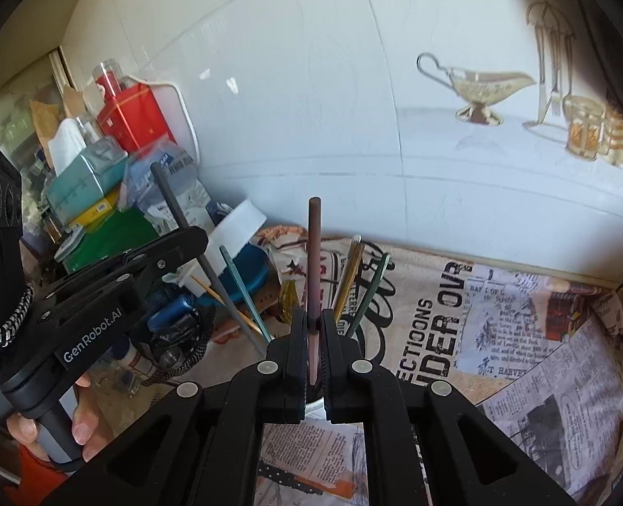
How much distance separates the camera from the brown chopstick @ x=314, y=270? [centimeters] 12.7 centimeters
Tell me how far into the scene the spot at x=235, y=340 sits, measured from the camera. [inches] 16.1 inches
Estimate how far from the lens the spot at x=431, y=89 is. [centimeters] 21.2 centimeters
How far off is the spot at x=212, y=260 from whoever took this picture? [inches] 13.4 inches
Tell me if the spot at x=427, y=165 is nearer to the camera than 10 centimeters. no
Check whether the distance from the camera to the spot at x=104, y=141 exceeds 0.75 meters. no
